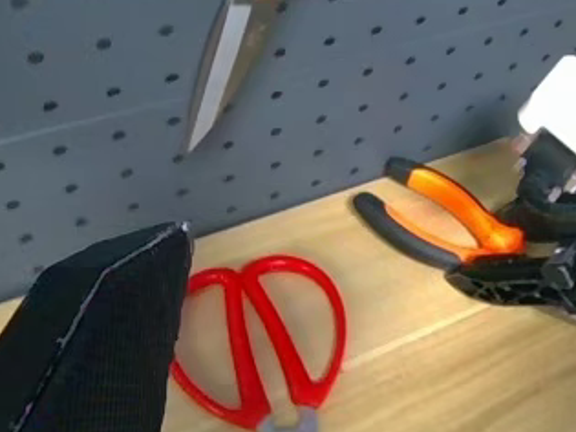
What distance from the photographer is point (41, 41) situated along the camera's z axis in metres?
0.27

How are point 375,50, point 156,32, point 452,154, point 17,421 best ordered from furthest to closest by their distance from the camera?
point 452,154 → point 375,50 → point 156,32 → point 17,421

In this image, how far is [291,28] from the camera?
12.23 inches

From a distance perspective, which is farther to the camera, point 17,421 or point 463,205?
point 463,205

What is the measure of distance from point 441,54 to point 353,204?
3.73 inches

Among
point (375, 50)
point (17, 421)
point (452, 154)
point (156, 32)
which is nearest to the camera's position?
point (17, 421)

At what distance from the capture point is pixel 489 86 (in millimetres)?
396

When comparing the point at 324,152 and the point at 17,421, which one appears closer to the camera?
the point at 17,421

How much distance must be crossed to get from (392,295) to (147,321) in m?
0.29

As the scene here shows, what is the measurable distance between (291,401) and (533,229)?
137 mm

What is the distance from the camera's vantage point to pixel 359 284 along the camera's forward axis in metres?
0.37

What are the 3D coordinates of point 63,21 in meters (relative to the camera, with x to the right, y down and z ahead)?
(-0.082, -0.072, 0.269)

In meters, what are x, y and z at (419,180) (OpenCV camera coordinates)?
(0.073, -0.020, 0.395)

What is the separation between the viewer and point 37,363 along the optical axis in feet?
0.23

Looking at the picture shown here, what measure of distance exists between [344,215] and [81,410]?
1.084 ft

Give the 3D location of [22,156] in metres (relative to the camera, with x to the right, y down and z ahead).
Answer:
(-0.109, -0.025, 0.311)

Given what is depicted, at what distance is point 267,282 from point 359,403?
78 millimetres

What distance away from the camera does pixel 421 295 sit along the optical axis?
1.213ft

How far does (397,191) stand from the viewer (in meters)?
0.41

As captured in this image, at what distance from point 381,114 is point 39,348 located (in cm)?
32.5

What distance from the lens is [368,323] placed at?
0.36 meters

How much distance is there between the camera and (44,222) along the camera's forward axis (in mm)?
346

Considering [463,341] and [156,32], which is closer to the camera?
[156,32]
